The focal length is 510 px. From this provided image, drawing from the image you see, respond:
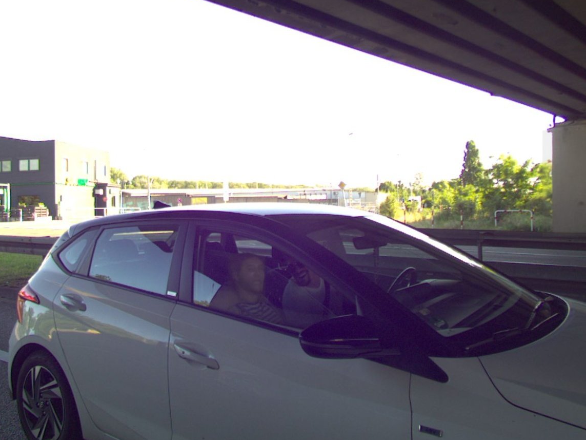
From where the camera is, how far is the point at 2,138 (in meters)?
45.4

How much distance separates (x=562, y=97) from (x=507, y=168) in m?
34.8

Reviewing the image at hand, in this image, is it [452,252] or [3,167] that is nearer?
[452,252]

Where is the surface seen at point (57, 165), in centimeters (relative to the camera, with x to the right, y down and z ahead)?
(-2204, -496, 4498)

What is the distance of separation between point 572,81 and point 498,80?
2041 millimetres

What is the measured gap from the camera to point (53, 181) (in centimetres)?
4497

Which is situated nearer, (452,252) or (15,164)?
(452,252)

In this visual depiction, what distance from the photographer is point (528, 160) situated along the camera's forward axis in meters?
52.1

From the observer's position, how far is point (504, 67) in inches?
577

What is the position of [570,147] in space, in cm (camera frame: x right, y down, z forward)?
(1125, -297, 2289)

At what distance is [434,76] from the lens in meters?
15.4

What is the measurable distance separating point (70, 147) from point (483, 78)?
4149 centimetres

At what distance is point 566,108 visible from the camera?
23.1m

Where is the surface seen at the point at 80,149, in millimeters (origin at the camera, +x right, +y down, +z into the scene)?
(-21490, -6958, 48986)

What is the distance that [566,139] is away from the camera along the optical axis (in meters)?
23.0

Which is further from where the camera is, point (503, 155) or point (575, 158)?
point (503, 155)

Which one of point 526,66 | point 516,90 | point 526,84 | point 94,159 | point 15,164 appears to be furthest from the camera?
point 94,159

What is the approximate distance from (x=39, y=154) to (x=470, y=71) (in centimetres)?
4091

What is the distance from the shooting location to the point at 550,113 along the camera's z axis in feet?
72.8

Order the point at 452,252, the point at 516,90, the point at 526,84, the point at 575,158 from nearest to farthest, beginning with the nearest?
the point at 452,252
the point at 526,84
the point at 516,90
the point at 575,158

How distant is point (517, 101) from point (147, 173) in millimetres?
63638

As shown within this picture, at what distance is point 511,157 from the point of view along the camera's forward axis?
5182 cm

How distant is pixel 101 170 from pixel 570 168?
45335mm
